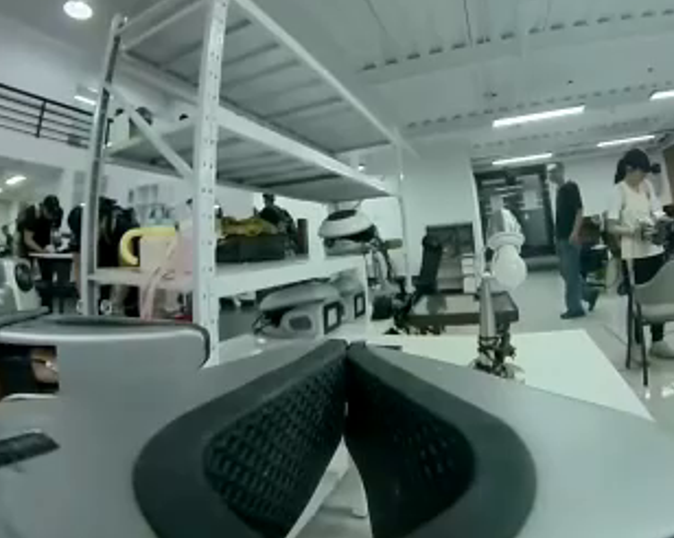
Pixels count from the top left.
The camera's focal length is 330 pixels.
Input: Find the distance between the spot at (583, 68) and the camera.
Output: 2.86 m.
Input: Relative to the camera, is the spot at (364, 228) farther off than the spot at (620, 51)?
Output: No.
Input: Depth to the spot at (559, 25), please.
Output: 2.09 m.
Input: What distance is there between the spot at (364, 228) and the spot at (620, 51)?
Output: 3.70 m.
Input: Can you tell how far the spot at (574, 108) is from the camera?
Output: 3.25 m.
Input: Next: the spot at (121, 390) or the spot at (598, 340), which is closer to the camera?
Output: The spot at (121, 390).
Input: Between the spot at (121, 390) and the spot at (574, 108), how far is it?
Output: 4.83 m.
